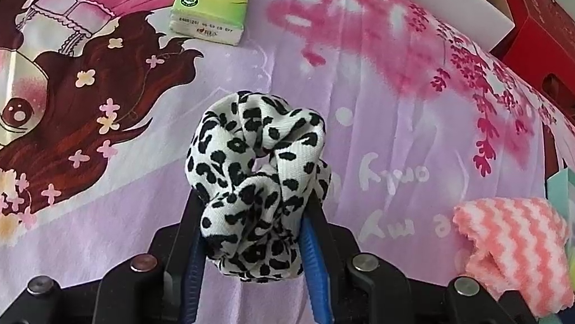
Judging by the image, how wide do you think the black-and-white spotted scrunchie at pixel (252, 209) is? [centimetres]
Maybe 4.1 centimetres.

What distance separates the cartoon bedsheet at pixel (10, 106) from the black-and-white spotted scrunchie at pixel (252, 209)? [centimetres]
My estimate is 15.8 centimetres.

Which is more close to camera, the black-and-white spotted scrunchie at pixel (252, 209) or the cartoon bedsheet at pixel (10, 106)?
The closer one is the black-and-white spotted scrunchie.

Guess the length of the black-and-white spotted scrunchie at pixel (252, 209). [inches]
Approximately 2.3 inches.

